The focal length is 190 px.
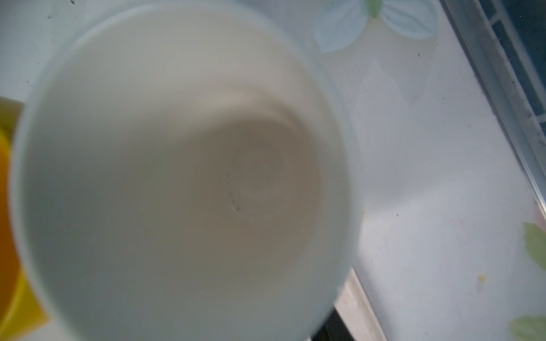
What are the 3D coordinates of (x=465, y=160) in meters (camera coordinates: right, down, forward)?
(0.133, -0.012, 0.135)

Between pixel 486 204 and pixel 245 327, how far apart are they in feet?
0.572

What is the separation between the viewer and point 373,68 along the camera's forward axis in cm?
14.1

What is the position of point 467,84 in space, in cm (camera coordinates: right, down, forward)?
(13.4, -6.2, 13.6)

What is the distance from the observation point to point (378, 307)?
13.9 cm

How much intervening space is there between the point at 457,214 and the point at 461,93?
81 mm

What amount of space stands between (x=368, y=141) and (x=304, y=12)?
0.342 feet

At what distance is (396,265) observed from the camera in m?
0.139

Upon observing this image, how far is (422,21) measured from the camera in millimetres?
139

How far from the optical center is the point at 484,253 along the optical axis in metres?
0.134

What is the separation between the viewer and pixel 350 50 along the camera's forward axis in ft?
0.468

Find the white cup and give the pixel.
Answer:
(177, 177)

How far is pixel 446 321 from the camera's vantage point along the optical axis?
0.136m

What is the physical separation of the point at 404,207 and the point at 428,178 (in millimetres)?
26

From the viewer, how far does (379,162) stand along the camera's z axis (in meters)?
0.140
